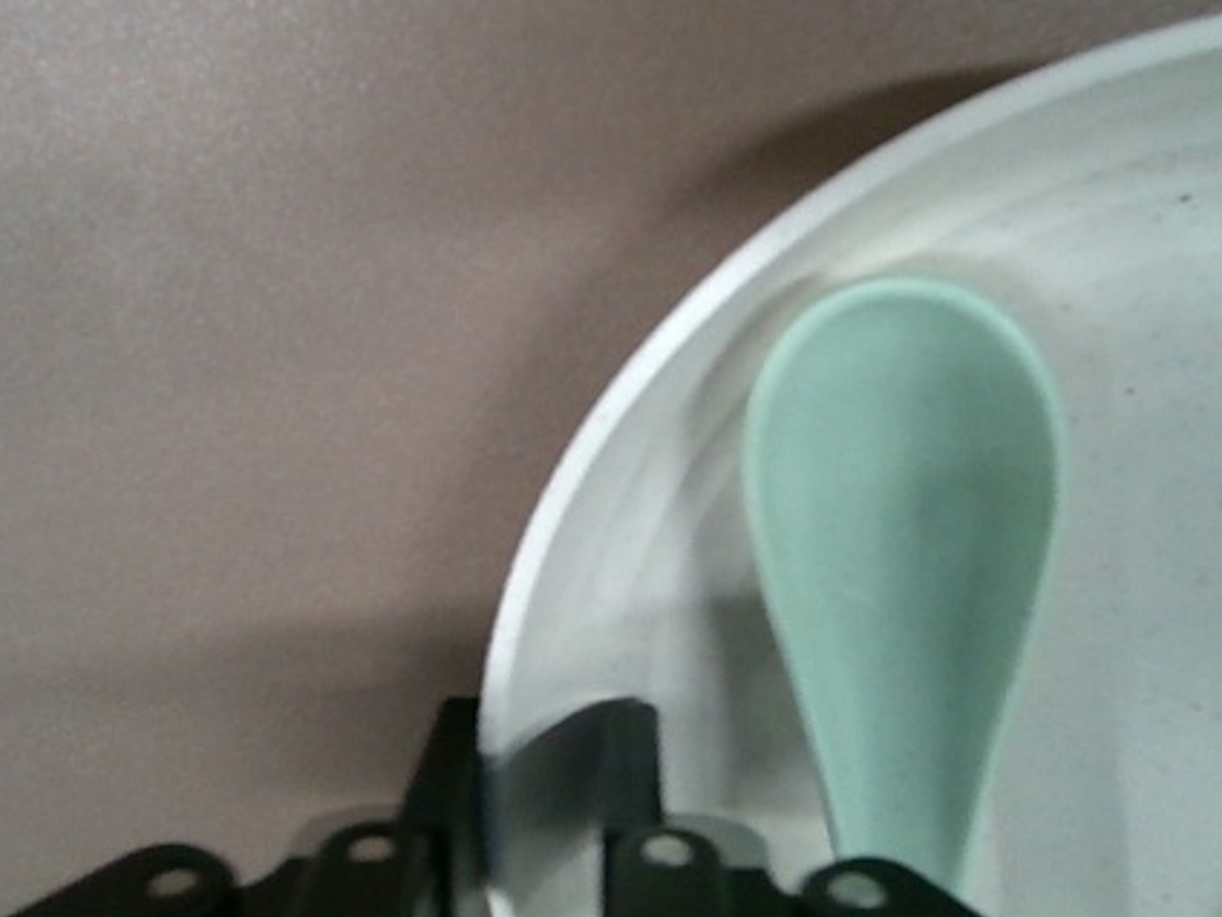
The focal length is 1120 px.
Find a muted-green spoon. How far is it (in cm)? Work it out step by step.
Position in the image: (900, 433)
Edge pixels: (762, 581), (1038, 581)
Apparent size = 1038 − 762 = 276 px
Actual size ≈ 3.4 cm
Distance from the camera = focal length × actual size ÷ apparent size = 1120 × 3.4 ÷ 276 = 13.8 cm
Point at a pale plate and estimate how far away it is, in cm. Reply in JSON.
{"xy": [1188, 203], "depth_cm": 12.6}
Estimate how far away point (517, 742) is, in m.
0.137
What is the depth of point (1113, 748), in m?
0.148
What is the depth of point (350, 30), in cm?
13.2
